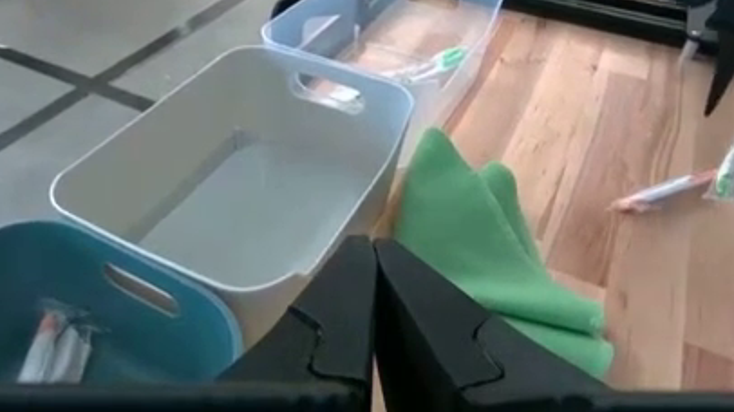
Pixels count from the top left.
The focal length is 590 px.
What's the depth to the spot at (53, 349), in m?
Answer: about 0.290 meters
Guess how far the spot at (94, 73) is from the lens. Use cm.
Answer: about 212.0 centimeters
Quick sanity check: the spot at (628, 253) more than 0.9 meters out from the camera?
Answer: nope
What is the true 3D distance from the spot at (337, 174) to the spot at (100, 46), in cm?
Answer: about 223.2 centimeters
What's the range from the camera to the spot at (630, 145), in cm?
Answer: about 49.3 centimeters
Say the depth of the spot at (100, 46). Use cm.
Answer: about 228.0 centimeters
